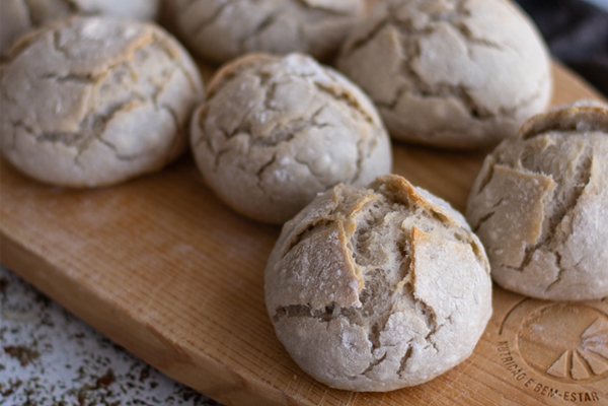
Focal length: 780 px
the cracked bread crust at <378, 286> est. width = 80 millimeters
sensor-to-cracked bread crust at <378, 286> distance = 275 millimeters
